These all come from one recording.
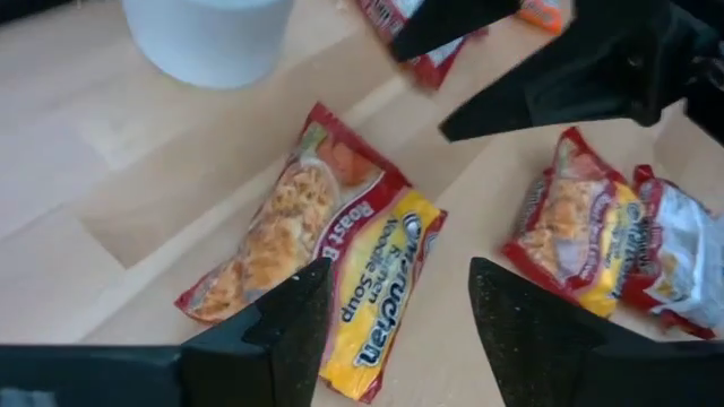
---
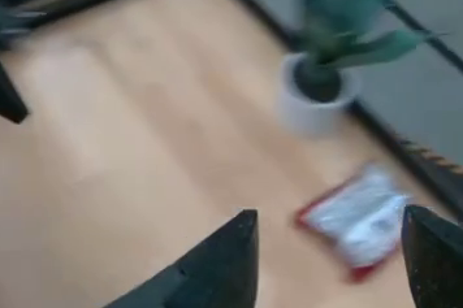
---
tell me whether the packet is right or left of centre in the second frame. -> right
